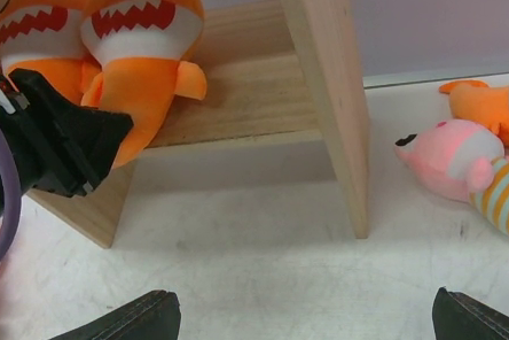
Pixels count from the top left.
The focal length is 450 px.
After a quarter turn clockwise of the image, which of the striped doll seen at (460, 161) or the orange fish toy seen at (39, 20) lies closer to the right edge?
the orange fish toy
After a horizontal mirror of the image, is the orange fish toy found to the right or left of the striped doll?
right
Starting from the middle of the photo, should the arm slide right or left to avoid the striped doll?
left
